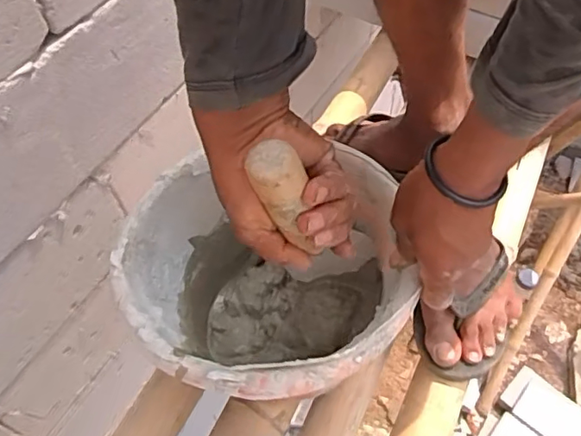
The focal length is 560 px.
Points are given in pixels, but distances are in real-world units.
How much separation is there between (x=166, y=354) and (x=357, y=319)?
0.18 meters

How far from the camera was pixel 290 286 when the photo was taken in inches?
22.92

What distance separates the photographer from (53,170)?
2.342 feet

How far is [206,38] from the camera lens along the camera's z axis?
319mm

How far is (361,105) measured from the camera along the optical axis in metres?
0.83

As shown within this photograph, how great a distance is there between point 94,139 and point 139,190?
0.388 ft

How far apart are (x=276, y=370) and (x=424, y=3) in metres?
0.37

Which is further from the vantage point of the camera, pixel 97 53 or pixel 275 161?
pixel 97 53

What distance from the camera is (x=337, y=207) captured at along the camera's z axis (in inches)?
14.90

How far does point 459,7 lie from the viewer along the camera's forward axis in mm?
539

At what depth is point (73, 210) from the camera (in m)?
0.78

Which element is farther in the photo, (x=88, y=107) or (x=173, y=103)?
(x=173, y=103)

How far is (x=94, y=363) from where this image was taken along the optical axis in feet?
3.41

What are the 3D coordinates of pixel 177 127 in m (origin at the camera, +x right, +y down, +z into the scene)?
(-0.169, -0.139, 0.860)

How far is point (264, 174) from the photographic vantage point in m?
0.33

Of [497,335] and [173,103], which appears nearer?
[497,335]

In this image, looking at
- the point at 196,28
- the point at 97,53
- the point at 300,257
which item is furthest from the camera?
the point at 97,53

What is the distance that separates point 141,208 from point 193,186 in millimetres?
56

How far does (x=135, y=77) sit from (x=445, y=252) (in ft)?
1.74

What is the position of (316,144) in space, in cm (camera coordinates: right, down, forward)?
(1.8, -5.1, 38.3)

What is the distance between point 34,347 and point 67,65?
440 millimetres

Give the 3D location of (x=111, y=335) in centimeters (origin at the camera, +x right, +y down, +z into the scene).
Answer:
(-31.1, 20.4, 102.3)

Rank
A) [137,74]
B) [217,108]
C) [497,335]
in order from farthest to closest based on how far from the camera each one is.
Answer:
[137,74]
[497,335]
[217,108]
